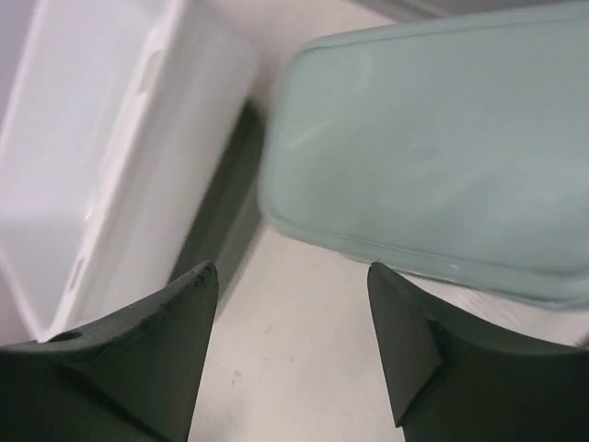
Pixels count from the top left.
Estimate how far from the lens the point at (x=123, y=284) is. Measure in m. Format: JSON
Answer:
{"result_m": 0.417}
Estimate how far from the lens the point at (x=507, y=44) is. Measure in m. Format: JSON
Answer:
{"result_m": 0.190}
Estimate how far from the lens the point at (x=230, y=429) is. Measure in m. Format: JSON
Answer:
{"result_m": 0.508}
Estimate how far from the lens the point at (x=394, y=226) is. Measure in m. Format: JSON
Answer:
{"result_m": 0.228}
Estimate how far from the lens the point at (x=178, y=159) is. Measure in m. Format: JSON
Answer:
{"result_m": 0.391}
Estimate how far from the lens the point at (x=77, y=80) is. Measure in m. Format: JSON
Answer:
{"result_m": 0.529}
